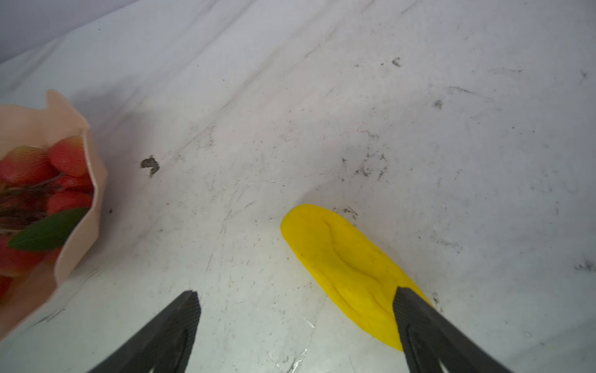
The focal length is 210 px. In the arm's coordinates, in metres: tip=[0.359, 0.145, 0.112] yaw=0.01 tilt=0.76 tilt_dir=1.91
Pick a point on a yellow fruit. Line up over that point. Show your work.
Yellow fruit: pixel (342, 268)
Spot straight below the gripper: (316, 276)
Error right in the image: about 0.019 m
Error up in the image: about 0.006 m
Image right, in the arm's axes = (cos(yaw), sin(yaw)) = (cos(0.01), sin(0.01)) = (1.000, 0.010)
Image up, in the arm's axes = (-sin(yaw), cos(yaw)) = (-0.010, 1.000)
Move = error right * image right + error up * image up = 0.019 * (1.000, 0.010) + 0.006 * (-0.010, 1.000) = (0.019, 0.006) m
Goal = tip + move = (0.359, 0.145) + (0.019, 0.006) = (0.378, 0.151) m
Length of the move = sqrt(0.019^2 + 0.006^2) = 0.01992 m
Lined up before the move (within 0.02 m)? 0.01992 < 0.02, so yes
